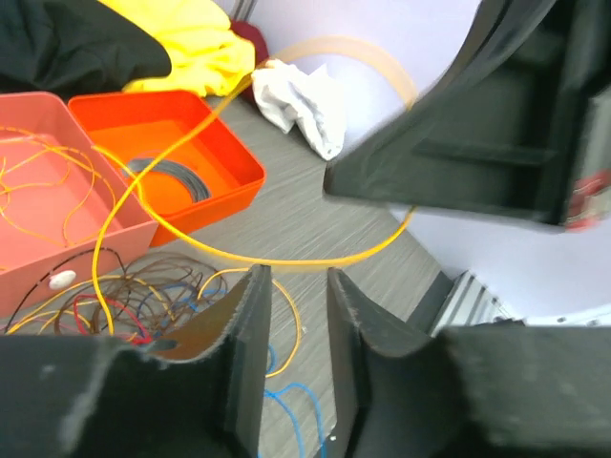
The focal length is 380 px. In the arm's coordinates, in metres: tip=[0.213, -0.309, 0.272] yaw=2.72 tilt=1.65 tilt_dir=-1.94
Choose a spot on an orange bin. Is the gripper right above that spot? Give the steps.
Orange bin: pixel (229, 161)
Spot straight below the gripper: (151, 445)
Gap right in the image ~ 0.002 m
Gap up in the image ~ 0.366 m
Image right, in the arm's axes = (cos(yaw), sin(yaw)) = (cos(2.72), sin(2.72)) = (-0.912, 0.409)
Image up, in the arm's axes = (-sin(yaw), cos(yaw)) = (-0.409, -0.912)
Move = gap right * image right + gap up * image up = 0.002 * (-0.912, 0.409) + 0.366 * (-0.409, -0.912) = (-0.152, -0.333) m
Target = tip + move = (0.213, -0.309) + (-0.152, -0.333) = (0.061, -0.642) m
Length of the move = sqrt((-0.152)**2 + (-0.333)**2) = 0.366 m
Lined up (within 0.02 m)? 0.366 >= 0.02, so no
